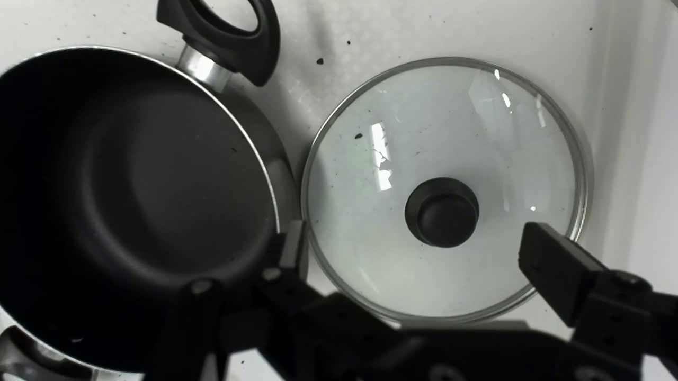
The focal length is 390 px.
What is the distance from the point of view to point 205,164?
373 mm

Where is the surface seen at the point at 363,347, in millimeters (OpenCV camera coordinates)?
(5, 33, 82)

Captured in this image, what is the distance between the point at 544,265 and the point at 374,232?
233 millimetres

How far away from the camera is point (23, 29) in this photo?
357mm

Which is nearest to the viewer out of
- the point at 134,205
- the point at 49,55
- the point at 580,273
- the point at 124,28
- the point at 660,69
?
the point at 580,273

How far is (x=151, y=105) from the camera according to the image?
36.3cm

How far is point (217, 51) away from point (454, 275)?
28.7cm

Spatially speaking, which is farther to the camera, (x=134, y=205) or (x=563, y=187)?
(x=134, y=205)

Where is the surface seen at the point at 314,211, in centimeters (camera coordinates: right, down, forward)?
(-2.4, 1.9, 37.3)

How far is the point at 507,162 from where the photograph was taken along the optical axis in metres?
0.345

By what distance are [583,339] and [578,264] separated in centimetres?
5.0

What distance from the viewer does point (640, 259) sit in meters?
0.361

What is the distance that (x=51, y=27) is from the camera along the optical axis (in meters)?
0.355

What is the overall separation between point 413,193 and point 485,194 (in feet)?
0.246

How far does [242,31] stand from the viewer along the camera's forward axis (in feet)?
0.801

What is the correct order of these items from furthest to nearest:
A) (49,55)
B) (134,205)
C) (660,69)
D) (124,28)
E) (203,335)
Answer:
(134,205) → (124,28) → (660,69) → (49,55) → (203,335)

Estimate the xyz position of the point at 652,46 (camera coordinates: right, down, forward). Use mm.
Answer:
(253, -117, 314)

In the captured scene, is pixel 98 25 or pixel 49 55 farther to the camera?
pixel 98 25

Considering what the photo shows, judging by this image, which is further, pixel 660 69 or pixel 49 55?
pixel 660 69

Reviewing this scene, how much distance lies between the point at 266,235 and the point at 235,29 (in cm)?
19.7

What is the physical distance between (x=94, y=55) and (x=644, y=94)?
16.97 inches

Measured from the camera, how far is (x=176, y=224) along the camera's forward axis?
1.284ft

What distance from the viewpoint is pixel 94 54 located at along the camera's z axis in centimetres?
27.5
